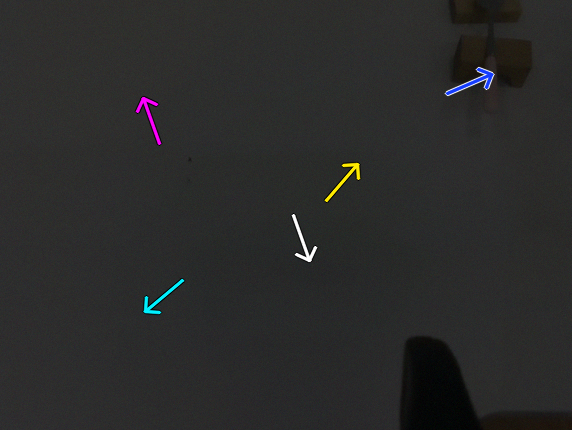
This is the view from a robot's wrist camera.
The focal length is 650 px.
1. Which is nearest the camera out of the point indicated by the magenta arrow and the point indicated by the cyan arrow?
The point indicated by the cyan arrow is in front.
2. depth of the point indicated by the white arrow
Approximately 524 mm.
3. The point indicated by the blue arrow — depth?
Estimated at 569 mm.
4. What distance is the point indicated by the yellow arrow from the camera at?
Approximately 568 mm.
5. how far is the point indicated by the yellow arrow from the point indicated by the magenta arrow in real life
207 mm
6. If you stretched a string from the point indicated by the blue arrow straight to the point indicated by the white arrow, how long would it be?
I get 230 mm.
